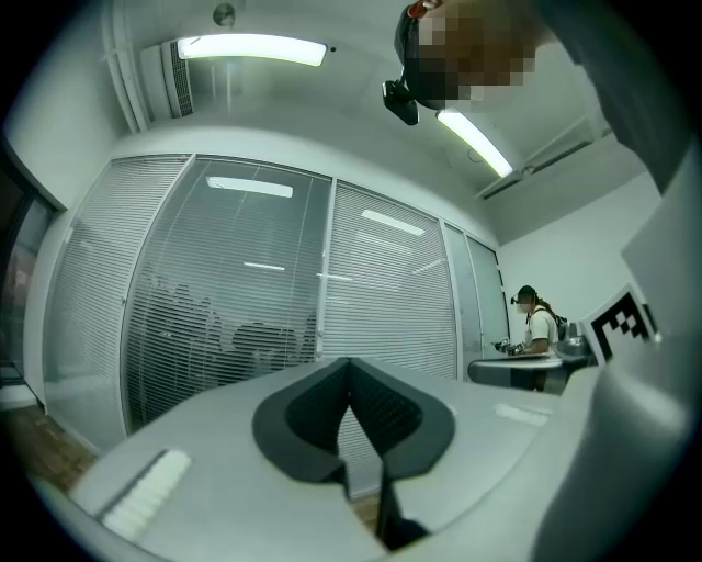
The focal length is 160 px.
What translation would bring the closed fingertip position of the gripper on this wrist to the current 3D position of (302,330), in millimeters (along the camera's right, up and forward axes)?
(-271, -219, 731)

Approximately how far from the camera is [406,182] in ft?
5.176

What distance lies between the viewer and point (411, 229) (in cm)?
137.9

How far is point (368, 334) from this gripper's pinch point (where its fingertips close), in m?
0.906

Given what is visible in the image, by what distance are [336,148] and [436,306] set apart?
1696mm

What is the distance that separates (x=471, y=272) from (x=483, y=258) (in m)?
0.508

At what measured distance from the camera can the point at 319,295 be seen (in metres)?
0.923

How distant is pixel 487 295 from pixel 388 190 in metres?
1.614

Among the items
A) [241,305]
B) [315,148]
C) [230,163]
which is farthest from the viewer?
[315,148]

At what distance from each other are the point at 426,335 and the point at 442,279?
0.532 meters

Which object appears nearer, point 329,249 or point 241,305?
point 241,305

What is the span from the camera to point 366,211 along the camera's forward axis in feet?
4.103

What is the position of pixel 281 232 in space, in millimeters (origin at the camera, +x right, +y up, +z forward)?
(-430, 292, 946)

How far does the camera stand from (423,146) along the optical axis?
1951 mm

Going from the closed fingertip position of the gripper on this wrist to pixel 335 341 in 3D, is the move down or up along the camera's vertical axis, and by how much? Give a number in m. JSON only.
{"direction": "down", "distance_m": 0.293}

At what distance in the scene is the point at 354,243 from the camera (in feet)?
3.676

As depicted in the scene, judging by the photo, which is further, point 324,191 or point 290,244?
point 324,191

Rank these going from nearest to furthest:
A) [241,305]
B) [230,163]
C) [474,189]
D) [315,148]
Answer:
[241,305]
[230,163]
[315,148]
[474,189]

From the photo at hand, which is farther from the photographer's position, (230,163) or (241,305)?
(230,163)

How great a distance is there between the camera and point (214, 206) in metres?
0.814

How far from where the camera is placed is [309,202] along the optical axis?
1083 millimetres

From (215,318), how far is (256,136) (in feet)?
5.003

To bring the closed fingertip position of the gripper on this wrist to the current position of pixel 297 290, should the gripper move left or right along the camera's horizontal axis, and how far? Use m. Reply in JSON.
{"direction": "left", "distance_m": 0.307}

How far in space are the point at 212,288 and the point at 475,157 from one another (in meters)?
3.577

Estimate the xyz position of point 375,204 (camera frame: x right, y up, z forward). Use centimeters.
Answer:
(20.0, 63.1, 130.9)

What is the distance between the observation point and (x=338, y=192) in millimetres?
1203

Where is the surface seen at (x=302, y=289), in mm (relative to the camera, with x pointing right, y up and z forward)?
(-277, -52, 903)
